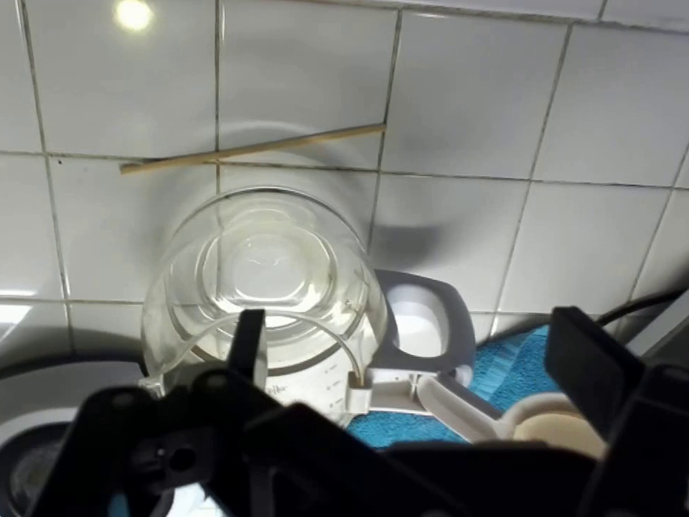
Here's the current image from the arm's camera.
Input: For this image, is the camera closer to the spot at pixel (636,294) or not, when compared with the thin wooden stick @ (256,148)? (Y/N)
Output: N
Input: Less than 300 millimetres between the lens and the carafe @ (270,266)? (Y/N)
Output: N
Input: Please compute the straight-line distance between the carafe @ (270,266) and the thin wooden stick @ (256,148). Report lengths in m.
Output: A string stretched from the carafe @ (270,266) to the thin wooden stick @ (256,148) would measure 0.088 metres.
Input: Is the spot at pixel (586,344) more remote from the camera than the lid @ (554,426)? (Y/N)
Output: N
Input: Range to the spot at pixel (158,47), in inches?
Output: The camera is separated from the spot at pixel (158,47) by 12.6 inches.
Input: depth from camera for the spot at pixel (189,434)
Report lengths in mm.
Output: The distance from the camera to the spot at pixel (189,434) is 111 millimetres.
